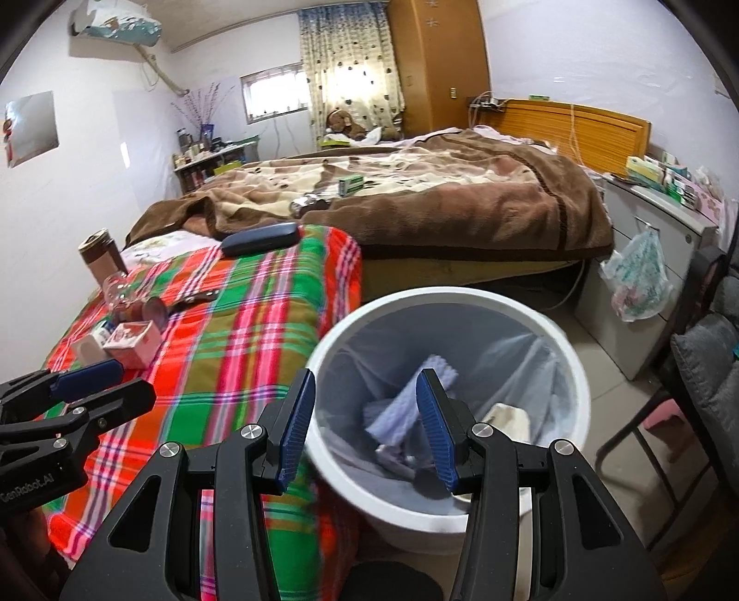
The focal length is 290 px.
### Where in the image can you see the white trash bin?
(573, 370)

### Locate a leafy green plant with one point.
I don't see any leafy green plant in this image.

